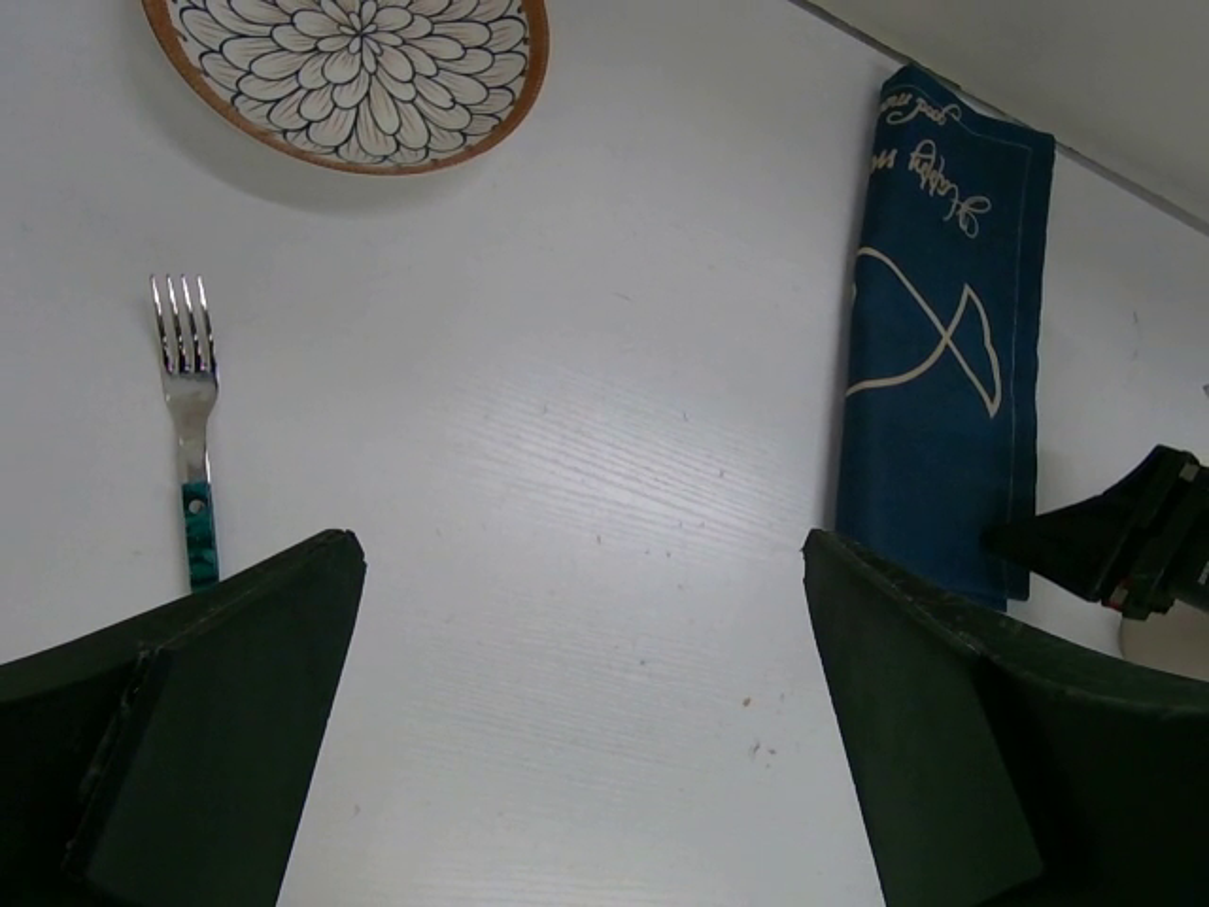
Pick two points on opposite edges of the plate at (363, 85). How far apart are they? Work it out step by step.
Physical size ≈ 17.6 cm
Edges: (193, 87), (539, 87)
Apparent size = 539 − 193 = 346 px
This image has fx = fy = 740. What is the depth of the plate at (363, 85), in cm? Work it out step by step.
Distance = focal length × physical size ÷ apparent size = 740 × 17.6 ÷ 346 = 37.6 cm
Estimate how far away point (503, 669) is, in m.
0.389
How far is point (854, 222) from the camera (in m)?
0.519
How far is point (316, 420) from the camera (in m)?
0.377
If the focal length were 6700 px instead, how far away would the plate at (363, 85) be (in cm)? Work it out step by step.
Distance = focal length × physical size ÷ apparent size = 6700 × 17.6 ÷ 346 = 340.8 cm
